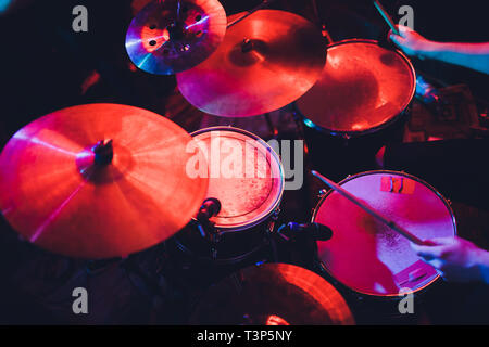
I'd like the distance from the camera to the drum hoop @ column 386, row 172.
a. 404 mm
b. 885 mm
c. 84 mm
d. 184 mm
b
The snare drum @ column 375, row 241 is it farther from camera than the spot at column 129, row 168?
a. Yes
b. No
a
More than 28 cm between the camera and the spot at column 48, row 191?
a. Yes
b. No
a
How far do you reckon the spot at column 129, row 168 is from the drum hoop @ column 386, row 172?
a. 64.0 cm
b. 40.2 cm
a
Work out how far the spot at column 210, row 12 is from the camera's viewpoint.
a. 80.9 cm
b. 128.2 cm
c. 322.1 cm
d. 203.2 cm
a
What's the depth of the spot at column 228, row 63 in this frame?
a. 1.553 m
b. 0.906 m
b
